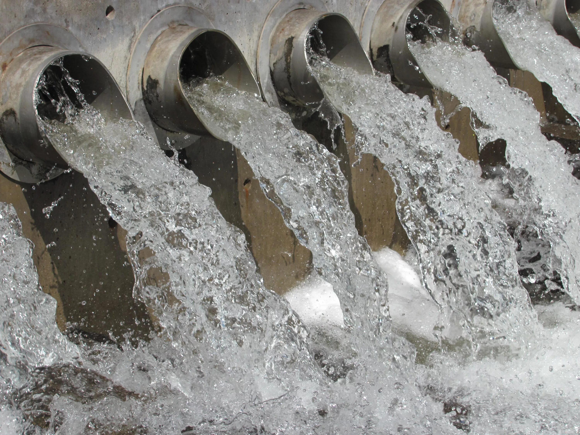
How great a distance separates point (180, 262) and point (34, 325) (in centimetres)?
56

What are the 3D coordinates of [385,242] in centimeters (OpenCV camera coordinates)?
(62, 16, 421)

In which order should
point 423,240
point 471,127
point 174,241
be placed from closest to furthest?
point 174,241, point 423,240, point 471,127

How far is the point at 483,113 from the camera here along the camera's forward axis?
12.3 feet

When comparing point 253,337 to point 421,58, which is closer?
point 253,337

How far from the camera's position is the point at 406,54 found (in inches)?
137

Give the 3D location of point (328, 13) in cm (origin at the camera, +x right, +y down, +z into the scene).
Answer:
(18, -96, 303)

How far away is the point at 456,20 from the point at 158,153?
2.25 m

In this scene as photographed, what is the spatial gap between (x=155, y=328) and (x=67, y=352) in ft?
2.33

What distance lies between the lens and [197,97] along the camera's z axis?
2.73 meters

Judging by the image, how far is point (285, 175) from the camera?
2801 millimetres

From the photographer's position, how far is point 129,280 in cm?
289

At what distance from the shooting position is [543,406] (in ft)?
7.73

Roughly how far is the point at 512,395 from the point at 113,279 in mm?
1715

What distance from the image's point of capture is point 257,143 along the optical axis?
109 inches

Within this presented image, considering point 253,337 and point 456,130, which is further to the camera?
point 456,130

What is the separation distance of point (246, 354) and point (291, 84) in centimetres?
133

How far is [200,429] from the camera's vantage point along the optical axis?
193cm

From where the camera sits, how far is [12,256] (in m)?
2.20

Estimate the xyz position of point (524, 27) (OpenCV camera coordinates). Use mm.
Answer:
(1561, -1265, 4270)

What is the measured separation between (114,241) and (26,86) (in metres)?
0.88

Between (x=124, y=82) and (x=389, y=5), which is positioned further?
(x=389, y=5)

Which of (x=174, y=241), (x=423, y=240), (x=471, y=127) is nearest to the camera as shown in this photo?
(x=174, y=241)
